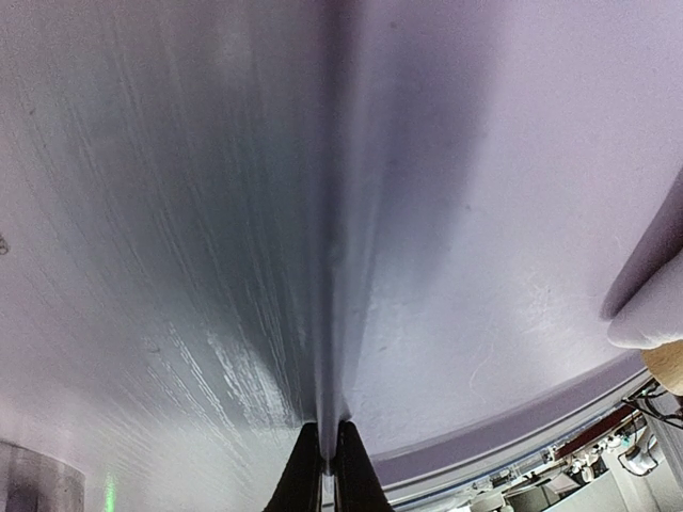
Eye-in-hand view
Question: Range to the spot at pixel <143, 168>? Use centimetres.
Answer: 3.3 cm.

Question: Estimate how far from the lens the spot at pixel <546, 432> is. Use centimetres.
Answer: 15.8 cm.

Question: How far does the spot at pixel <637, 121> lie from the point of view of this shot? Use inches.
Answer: 1.9 in.

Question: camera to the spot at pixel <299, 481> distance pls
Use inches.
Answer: 2.5 in.

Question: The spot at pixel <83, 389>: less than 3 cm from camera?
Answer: No.

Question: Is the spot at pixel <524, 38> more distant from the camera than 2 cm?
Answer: Yes.

